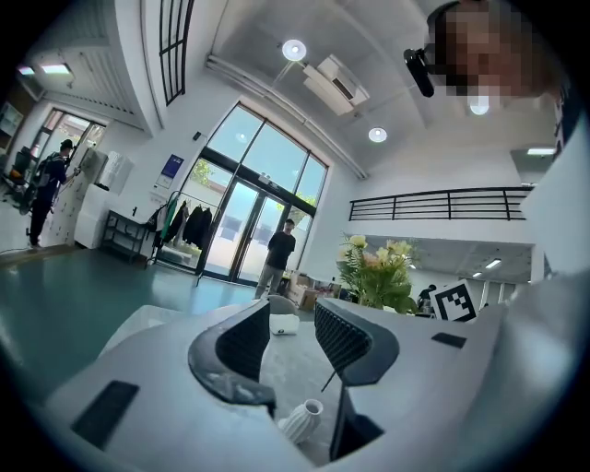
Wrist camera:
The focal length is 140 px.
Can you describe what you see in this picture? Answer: Beyond my open gripper jaws there is a white vase, a bunch of pale flowers, and a large room where people are standing near tall glass doors and a rack of dark clothes.
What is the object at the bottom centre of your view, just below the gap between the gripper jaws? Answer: A small white ribbed vase
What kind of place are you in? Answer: I'm in a bright, high-ceilinged indoor space with white walls and a green floor.
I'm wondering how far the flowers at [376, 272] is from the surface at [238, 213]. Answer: It comes to 3.38 m.
